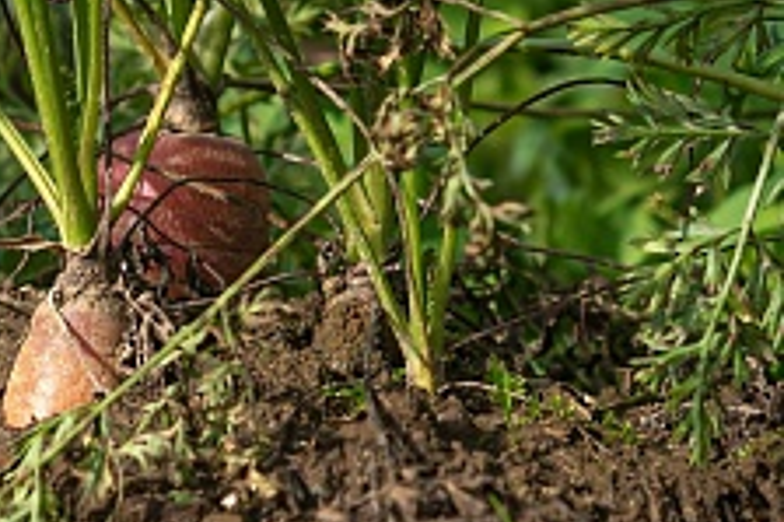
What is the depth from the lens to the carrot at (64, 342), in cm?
177.8
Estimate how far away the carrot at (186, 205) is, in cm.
185.2
